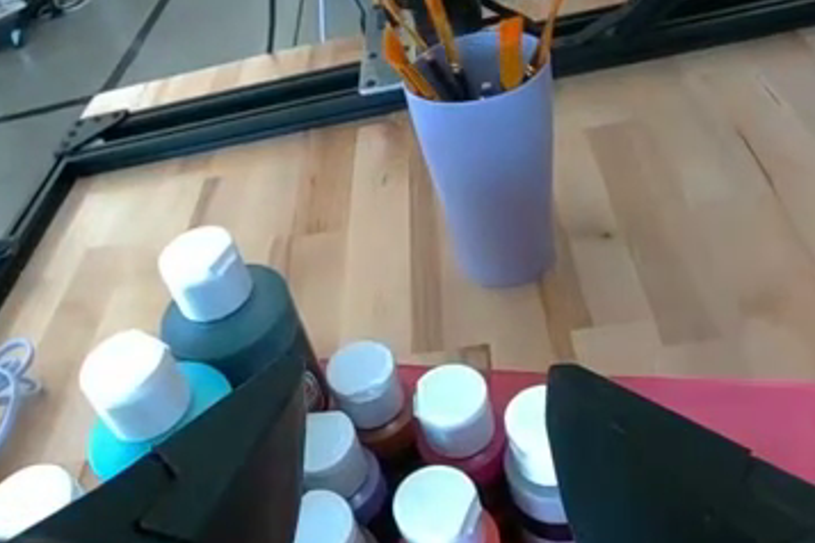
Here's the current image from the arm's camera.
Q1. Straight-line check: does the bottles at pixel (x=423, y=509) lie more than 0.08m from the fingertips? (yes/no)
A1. Yes

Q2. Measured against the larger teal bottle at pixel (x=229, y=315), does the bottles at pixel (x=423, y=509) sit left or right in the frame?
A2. right

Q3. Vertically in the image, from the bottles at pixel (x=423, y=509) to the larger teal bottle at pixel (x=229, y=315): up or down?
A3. up

